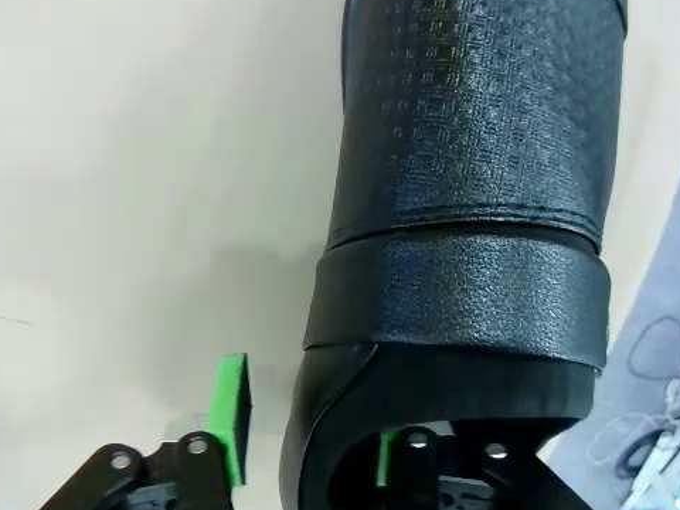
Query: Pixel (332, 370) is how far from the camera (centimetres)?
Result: 10.8
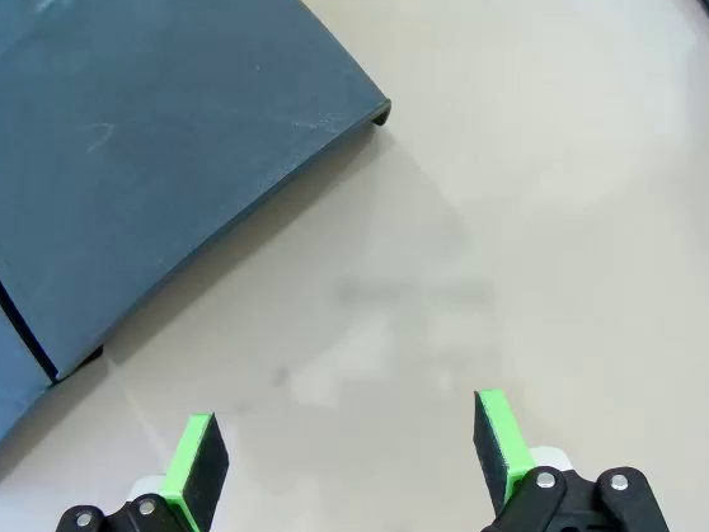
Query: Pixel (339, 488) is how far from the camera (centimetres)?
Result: 23.5
